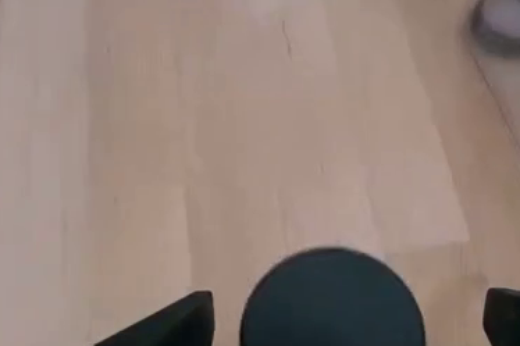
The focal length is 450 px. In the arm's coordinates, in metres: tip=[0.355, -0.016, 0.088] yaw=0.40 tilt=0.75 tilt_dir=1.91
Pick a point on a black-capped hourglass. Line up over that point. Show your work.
Black-capped hourglass: pixel (332, 339)
Spot straight below the gripper: (354, 314)
Gap right in the image ≈ -0.006 m
Gap up in the image ≈ -0.006 m
Image right, in the arm's axes = (cos(yaw), sin(yaw)) = (cos(0.40), sin(0.40)) = (0.921, 0.389)
Image up, in the arm's axes = (-sin(yaw), cos(yaw)) = (-0.389, 0.921)
Move = gap right × image right + gap up × image up = -0.006 × (0.921, 0.389) + (-0.006) × (-0.389, 0.921) = (-0.003, -0.008) m
New position = tip + move = (0.355, -0.016) + (-0.003, -0.008) = (0.352, -0.024) m
Length of the move = √((-0.003)² + (-0.008)²) = 0.009 m
Lined up before moving (within 0.02 m)? 0.009 < 0.02, so yes
